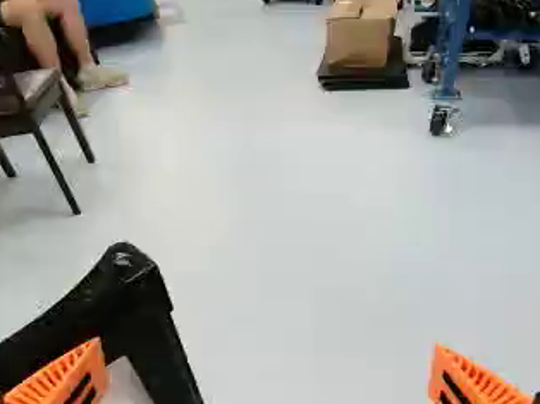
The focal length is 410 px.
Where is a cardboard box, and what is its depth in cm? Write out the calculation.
Location: (362, 21)
Opposite edges: (327, 32), (392, 32)
Apparent size = 392 - 327 = 65 px
True size: about 37.2 cm
Depth = focal length * true size / apparent size = 410 * 37.2 / 65 = 234.6 cm
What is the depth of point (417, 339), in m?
1.09
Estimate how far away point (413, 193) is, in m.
1.58
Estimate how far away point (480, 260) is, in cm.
128.0
